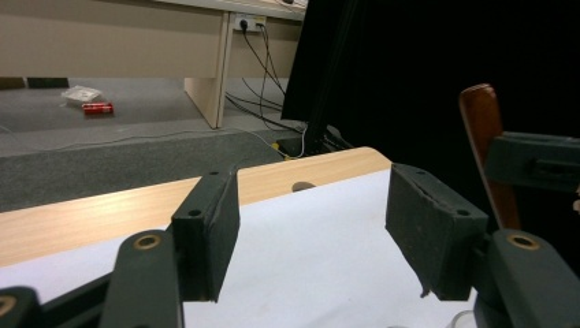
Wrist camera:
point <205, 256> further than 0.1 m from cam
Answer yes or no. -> No
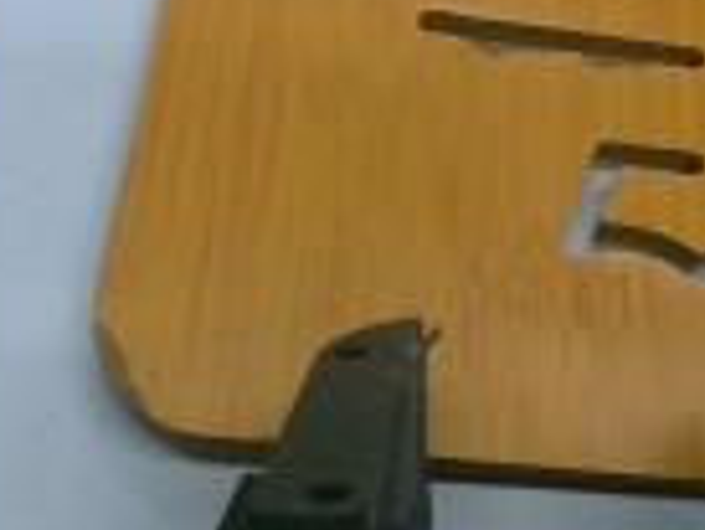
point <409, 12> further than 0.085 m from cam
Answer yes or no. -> Yes
